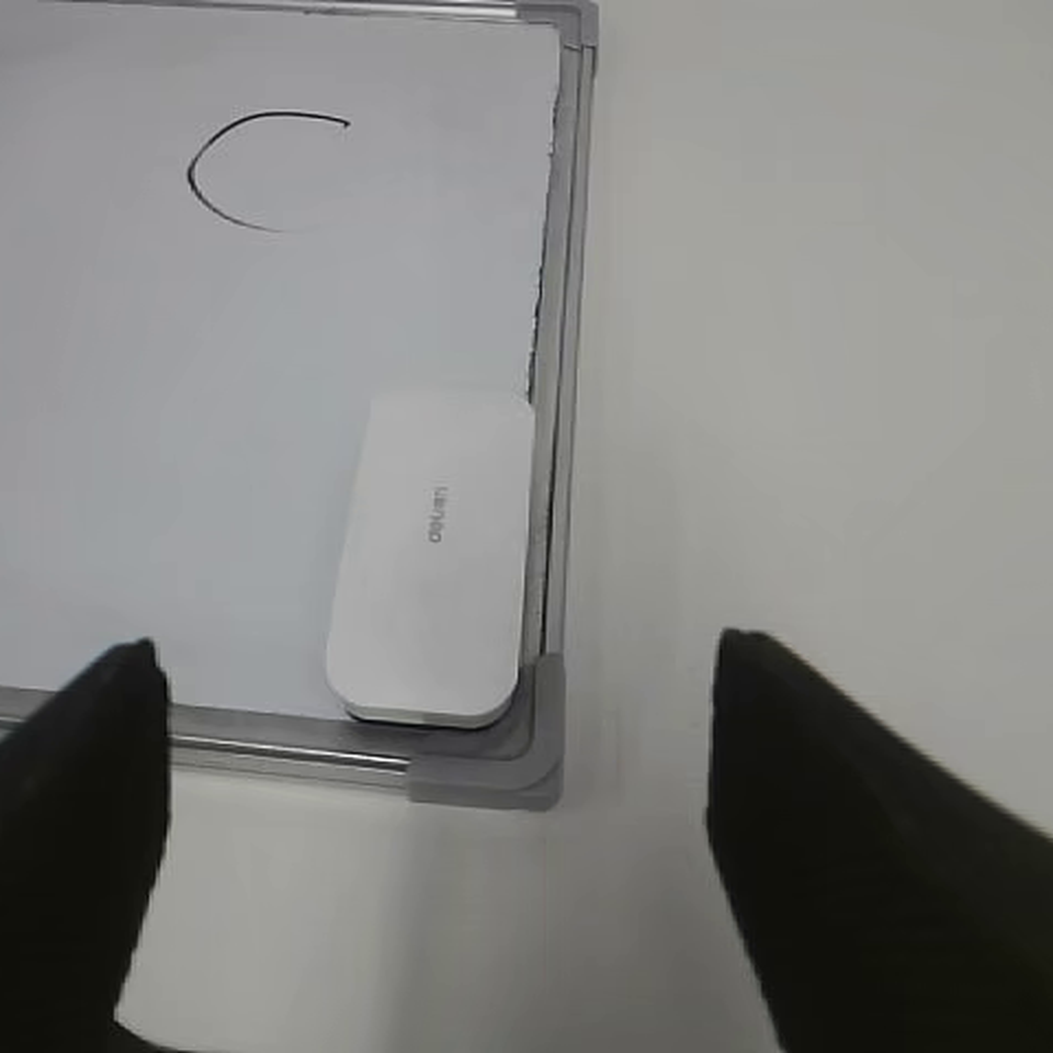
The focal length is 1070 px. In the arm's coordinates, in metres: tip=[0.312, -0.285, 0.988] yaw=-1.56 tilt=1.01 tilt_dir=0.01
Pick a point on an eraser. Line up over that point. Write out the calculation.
Eraser: at (431, 560)
Going straight down, the gripper lands at: (418, 1002)
Offset right in the image ≈ 0.004 m
Offset up in the image ≈ 0.127 m
Image right, in the arm's axes = (cos(yaw), sin(yaw)) = (cos(-1.56), sin(-1.56)) = (0.011, -1.000)
Image up, in the arm's axes = (-sin(yaw), cos(yaw)) = (1.000, 0.011)
Move = offset right * image right + offset up * image up = 0.004 * (0.011, -1.000) + 0.127 * (1.000, 0.011) = (0.127, -0.003) m
New position = tip + move = (0.312, -0.285) + (0.127, -0.003) = (0.439, -0.288) m
Distance to move = sqrt(0.127^2 + (-0.003)^2) = 0.127 m
Lined up before moving (within 0.02 m)? 0.127 >= 0.02, so no
